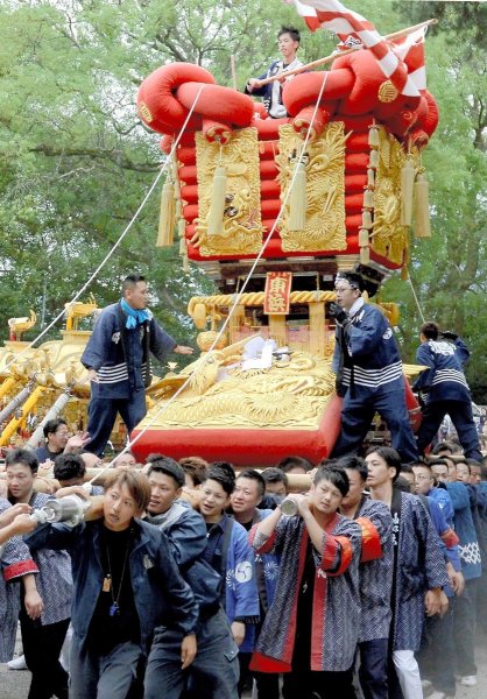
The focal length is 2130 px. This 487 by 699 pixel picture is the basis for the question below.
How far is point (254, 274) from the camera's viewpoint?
56.1 ft

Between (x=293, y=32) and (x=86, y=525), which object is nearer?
(x=86, y=525)

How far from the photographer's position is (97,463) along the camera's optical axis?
1231 cm

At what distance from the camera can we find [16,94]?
3042 centimetres

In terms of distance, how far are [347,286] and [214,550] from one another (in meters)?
5.94

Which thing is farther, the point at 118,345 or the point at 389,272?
the point at 389,272

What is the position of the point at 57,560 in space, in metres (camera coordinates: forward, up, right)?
(10.22, -1.02, -0.89)

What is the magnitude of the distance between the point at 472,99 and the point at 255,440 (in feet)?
76.4

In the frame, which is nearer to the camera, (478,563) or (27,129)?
(478,563)

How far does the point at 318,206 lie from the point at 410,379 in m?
3.68

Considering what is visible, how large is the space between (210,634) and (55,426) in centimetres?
495

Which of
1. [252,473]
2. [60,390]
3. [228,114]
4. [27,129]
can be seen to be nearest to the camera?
[252,473]

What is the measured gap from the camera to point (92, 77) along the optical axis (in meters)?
31.6

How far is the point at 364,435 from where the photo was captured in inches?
583

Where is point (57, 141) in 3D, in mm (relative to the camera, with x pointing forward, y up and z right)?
(31398, 3071, -2744)

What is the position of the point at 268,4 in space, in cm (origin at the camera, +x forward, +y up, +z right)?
(3127, 508, 37)

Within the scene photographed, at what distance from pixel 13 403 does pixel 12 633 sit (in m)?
7.56

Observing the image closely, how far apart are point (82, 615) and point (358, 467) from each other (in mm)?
1968

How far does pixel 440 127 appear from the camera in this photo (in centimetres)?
3232

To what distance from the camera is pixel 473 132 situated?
119ft

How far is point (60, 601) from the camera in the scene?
1002 cm

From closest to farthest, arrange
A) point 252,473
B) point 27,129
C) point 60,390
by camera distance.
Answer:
point 252,473 → point 60,390 → point 27,129

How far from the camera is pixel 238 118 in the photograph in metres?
16.3
